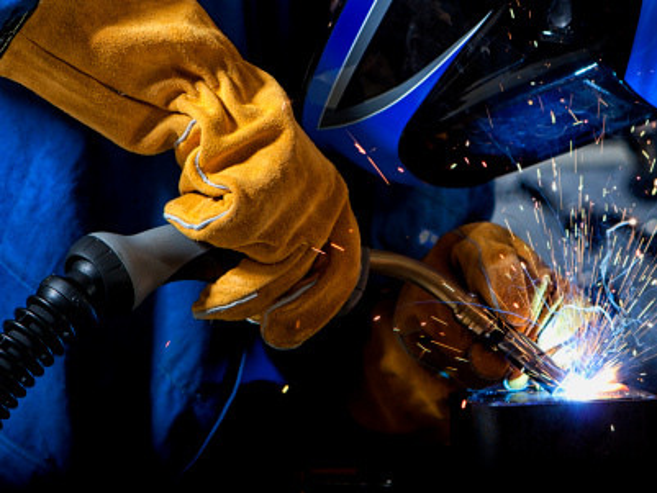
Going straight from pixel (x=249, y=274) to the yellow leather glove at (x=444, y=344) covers 0.194 meters.
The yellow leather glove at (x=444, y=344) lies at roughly 0.670 meters from the camera.
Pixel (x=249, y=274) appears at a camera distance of 0.522 meters.
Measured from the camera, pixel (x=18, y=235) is 0.558 meters away.
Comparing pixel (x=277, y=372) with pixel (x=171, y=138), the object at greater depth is pixel (x=277, y=372).
